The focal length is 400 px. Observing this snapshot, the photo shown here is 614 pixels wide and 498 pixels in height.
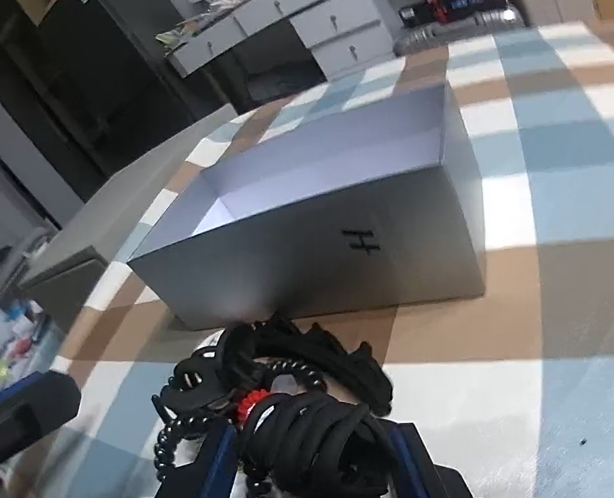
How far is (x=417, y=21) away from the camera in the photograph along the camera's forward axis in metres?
1.260

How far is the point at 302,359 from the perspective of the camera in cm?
17.1

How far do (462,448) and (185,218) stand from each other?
21.7cm

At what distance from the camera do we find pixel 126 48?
1.675 meters

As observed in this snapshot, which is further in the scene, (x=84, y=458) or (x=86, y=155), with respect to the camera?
(x=86, y=155)

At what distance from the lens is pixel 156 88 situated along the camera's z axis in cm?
182.5

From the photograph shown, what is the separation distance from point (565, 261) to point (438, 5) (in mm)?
1302

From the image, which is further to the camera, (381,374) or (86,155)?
(86,155)

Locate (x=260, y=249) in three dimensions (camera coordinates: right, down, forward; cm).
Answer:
(-2.1, 0.0, 17.8)

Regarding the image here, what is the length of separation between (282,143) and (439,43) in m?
1.213

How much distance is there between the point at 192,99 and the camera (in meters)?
1.911

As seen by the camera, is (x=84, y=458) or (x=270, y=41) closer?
(x=84, y=458)

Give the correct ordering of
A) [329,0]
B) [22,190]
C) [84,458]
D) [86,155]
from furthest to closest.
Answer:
[22,190] → [86,155] → [329,0] → [84,458]

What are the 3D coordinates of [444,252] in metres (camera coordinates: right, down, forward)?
(0.052, 0.000, 0.147)

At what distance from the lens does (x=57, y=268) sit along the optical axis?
0.509m

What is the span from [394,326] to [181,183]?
1.366 ft

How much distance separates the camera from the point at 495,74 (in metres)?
0.342

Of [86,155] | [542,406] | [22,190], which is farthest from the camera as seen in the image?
[22,190]

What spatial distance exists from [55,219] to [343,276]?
3.339 metres

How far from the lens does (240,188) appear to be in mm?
281

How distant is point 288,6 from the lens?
56.01 inches

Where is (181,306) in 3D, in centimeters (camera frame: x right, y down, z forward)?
(-7.5, 3.2, 23.2)

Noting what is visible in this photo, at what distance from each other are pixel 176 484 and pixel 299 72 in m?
2.024
